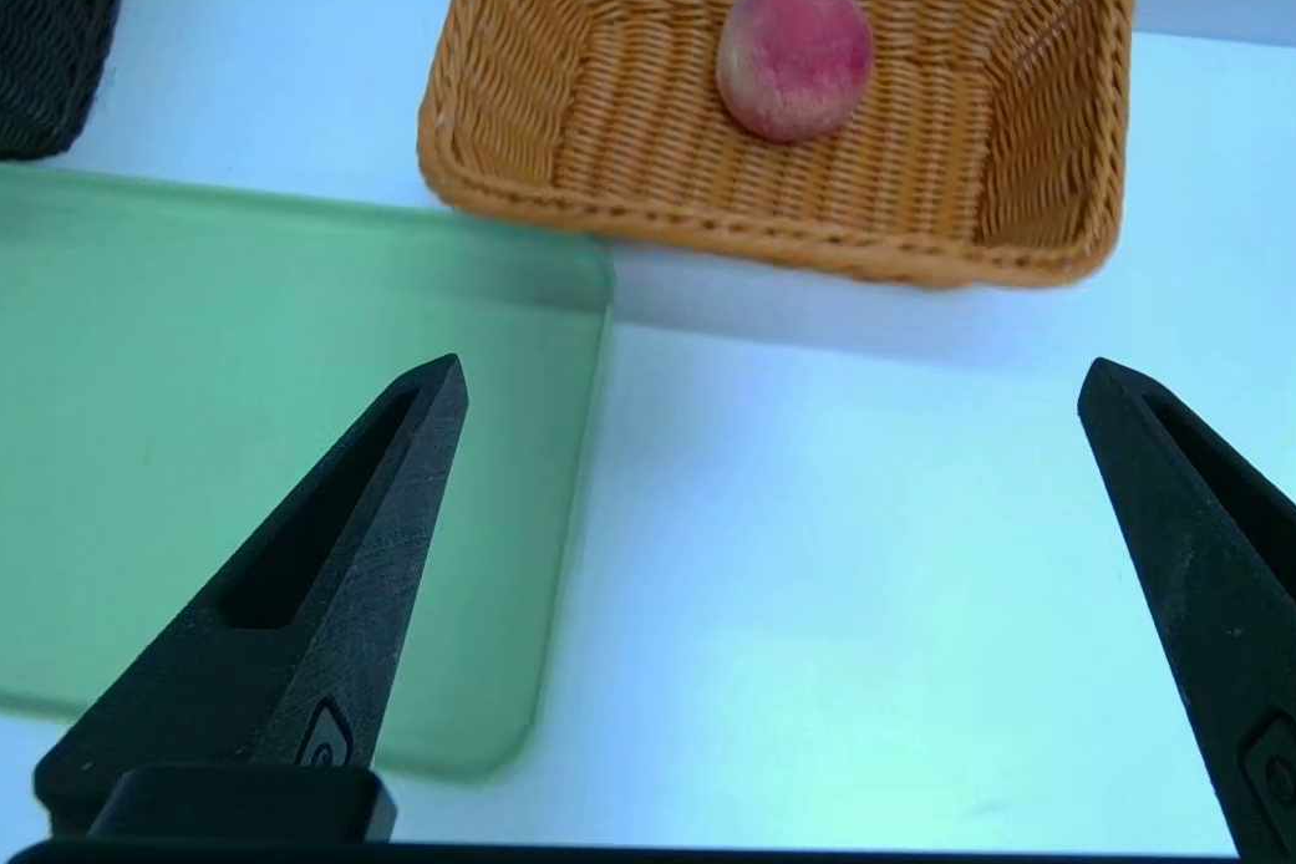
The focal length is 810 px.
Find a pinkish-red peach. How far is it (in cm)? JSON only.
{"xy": [796, 52], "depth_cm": 37.4}
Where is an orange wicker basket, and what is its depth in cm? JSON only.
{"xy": [579, 137], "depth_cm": 43.0}
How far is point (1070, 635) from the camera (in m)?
0.367
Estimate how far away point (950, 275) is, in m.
0.331
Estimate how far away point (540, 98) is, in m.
0.416
